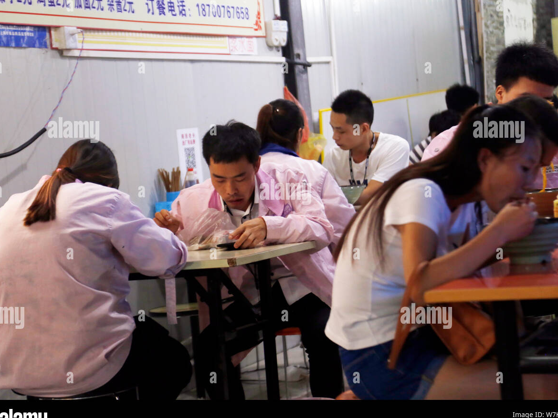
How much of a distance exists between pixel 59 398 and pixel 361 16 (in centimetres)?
498

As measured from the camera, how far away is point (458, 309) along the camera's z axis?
1.56 m

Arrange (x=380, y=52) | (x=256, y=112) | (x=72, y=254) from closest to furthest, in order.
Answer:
(x=72, y=254)
(x=256, y=112)
(x=380, y=52)

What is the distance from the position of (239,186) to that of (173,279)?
1.68 ft

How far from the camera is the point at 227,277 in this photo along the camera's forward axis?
2629 millimetres

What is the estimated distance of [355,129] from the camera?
4.36m

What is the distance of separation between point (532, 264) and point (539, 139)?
0.32 meters

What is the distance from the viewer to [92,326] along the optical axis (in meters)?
2.13

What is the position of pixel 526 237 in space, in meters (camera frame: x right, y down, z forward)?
(0.59, 0.07, 1.60)

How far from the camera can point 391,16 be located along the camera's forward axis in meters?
6.82

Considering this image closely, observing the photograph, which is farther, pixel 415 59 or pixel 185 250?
pixel 415 59

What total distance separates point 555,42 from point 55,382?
836 centimetres

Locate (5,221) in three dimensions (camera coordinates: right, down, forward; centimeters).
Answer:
(-88, 4, 218)

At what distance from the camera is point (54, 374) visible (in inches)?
83.0

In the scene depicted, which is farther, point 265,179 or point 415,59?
point 415,59

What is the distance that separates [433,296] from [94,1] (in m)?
2.96

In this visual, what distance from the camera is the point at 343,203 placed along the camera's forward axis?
10.3 feet

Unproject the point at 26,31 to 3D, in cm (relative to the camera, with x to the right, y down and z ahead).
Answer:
(-125, -88, 335)

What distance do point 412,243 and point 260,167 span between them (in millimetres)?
1614

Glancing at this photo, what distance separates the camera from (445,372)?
1551mm

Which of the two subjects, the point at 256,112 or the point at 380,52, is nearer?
the point at 256,112

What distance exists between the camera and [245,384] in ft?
13.0

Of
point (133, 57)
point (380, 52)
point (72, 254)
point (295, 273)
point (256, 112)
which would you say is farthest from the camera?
point (380, 52)
